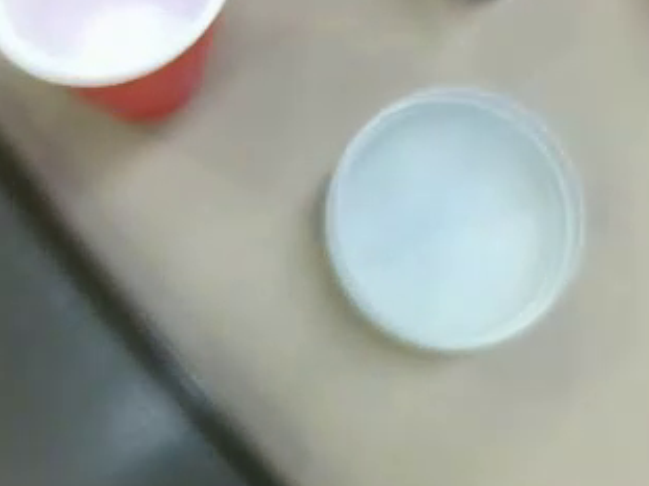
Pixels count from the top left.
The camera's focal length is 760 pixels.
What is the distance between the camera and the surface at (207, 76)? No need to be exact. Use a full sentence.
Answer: The depth of the surface at (207, 76) is 14 in.
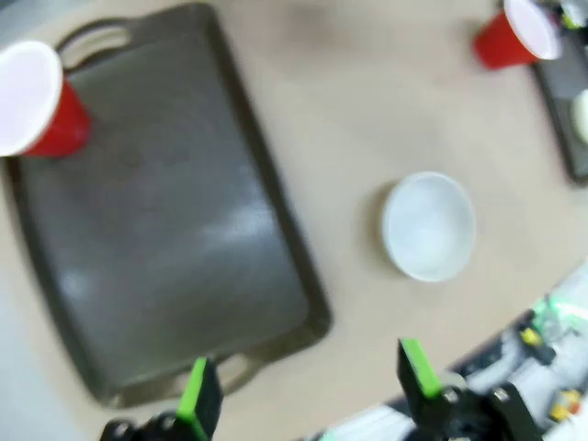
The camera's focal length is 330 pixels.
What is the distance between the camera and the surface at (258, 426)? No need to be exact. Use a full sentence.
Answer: The depth of the surface at (258, 426) is 14 in.
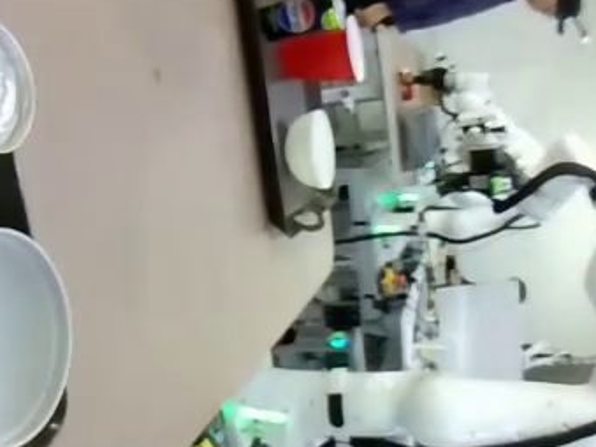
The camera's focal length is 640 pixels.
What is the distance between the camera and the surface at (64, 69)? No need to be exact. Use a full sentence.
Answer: The depth of the surface at (64, 69) is 17 in.
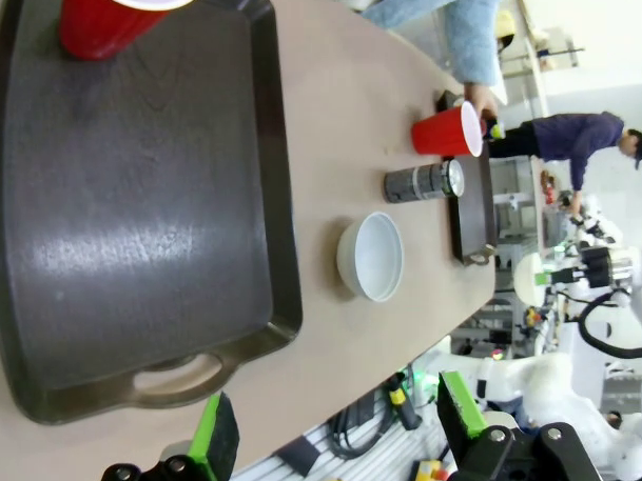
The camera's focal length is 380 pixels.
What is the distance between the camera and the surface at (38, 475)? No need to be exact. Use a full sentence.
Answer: The depth of the surface at (38, 475) is 8 in.
